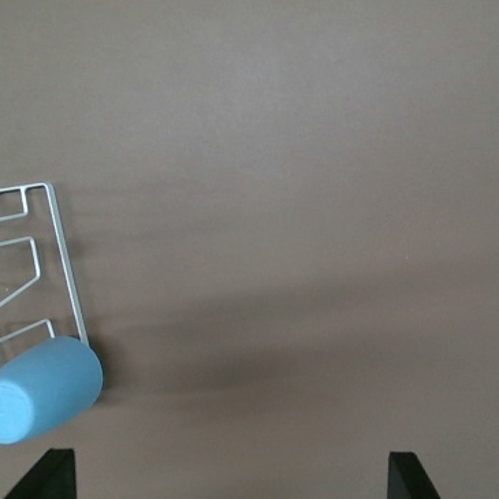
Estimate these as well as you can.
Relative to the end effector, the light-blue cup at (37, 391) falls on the left.
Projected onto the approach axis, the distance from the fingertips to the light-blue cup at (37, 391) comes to 0.254m.
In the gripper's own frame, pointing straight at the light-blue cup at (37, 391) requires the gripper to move down.
